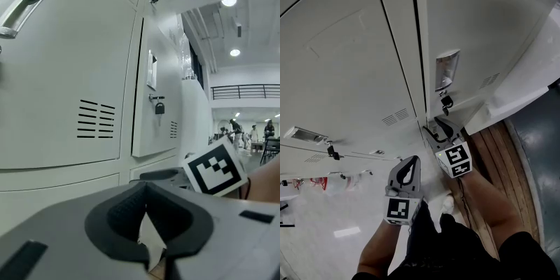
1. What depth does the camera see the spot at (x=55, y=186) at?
approximately 13.0cm
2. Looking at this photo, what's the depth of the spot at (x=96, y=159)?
approximately 17.7cm
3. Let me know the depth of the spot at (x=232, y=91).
approximately 397.0cm
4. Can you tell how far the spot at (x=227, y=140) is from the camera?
approximately 11.0cm
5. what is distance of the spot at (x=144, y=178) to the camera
approximately 23.7cm
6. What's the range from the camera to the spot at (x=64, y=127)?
approximately 13.4cm
